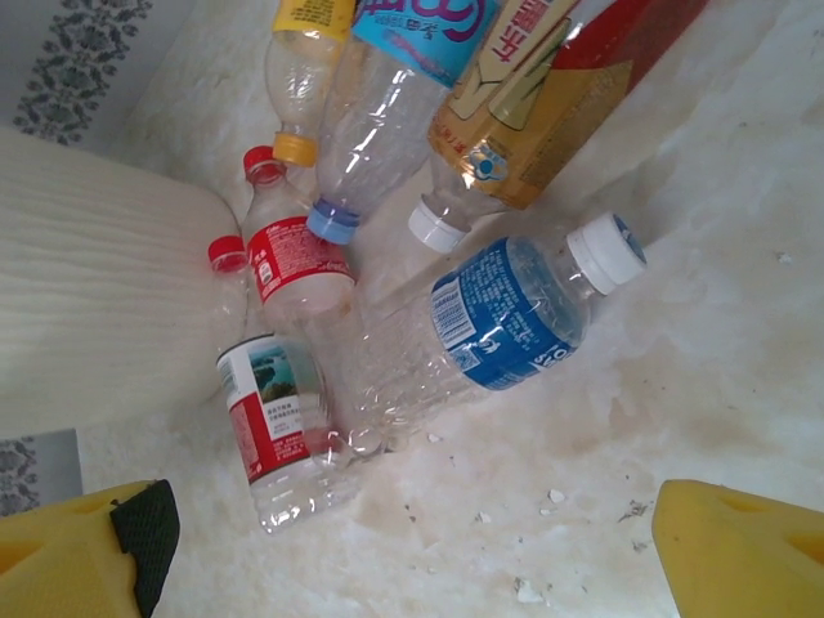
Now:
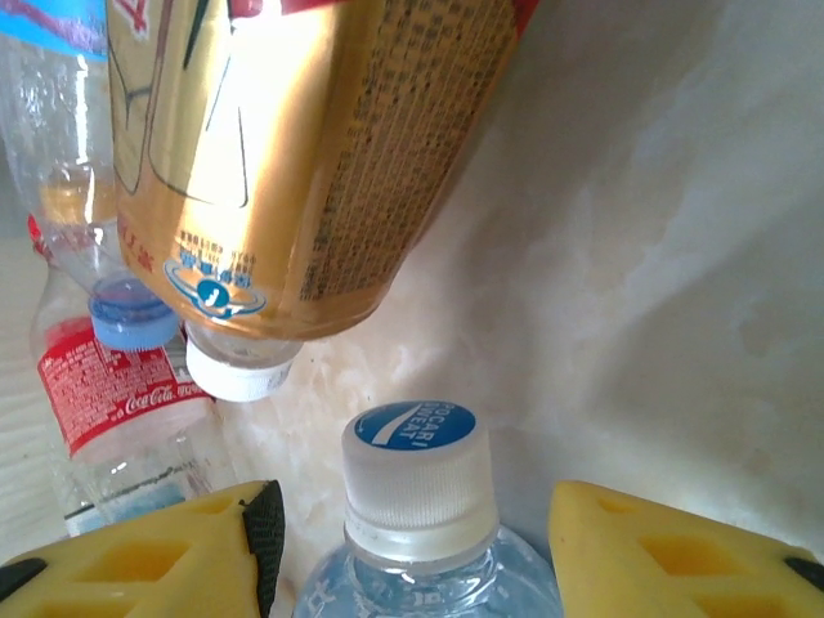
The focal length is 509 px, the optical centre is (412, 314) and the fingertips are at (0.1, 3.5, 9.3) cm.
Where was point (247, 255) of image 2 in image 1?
[510, 151]
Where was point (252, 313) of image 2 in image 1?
[497, 180]
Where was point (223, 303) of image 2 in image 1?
[487, 172]
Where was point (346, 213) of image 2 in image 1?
[553, 144]
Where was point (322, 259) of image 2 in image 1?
[536, 161]
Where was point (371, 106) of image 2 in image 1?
[580, 105]
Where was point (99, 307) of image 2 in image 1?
[321, 205]
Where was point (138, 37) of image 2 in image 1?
[501, 63]
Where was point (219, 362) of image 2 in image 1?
[435, 215]
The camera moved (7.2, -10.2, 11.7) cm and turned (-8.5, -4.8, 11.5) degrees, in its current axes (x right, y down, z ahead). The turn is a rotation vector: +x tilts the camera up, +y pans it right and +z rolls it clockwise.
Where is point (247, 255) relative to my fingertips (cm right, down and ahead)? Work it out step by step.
Same point in image 1: (510, 151)
Lens distortion: small
Without the rotation = (510, 151) rotated by (8.5, 4.8, -11.5) degrees = (517, 37)
Shift in x = 517 - 247 = 270 px
Pixels from centre = 517 - 412 = 105 px
Depth = (focal length * move right - pixels from centre * move ahead) / shift = (509 * 7.2 - 105 * 11.7) / 270 = (3664.8 - 1228.5) / 270 = 2436.3 / 270 = 9.0 cm
Right of the camera = (x - centre x) * depth / focal length = (247 - 412) * 9.0 / 509 = -2.9 cm
Down from the camera = (y - centre y) * depth / focal length = (255 - 314) * 9.0 / 509 = -1.0 cm
From the fingertips = (right, down, depth) - fingertips = (-2.9, -1.0, 9.0) - (0.1, 3.5, 9.3) = (-3.0, -4.5, -0.3) cm
Between the fingers? no
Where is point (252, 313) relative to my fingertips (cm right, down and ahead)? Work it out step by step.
Same point in image 1: (497, 180)
Lens distortion: small
Without the rotation = (497, 180) rotated by (8.5, 4.8, -11.5) degrees = (509, 73)
Shift in x = 509 - 252 = 257 px
Pixels from centre = 509 - 412 = 97 px
Depth = (focal length * move right - pixels from centre * move ahead) / shift = (509 * 7.2 - 97 * 11.7) / 257 = (3664.8 - 1134.9) / 257 = 2529.9 / 257 = 9.8 cm
Right of the camera = (x - centre x) * depth / focal length = (252 - 412) * 9.8 / 509 = -3.1 cm
Down from the camera = (y - centre y) * depth / focal length = (313 - 314) * 9.8 / 509 = 0.0 cm
From the fingertips = (right, down, depth) - fingertips = (-3.1, 0.0, 9.8) - (0.1, 3.5, 9.3) = (-3.2, -3.5, 0.5) cm
Between the fingers? no
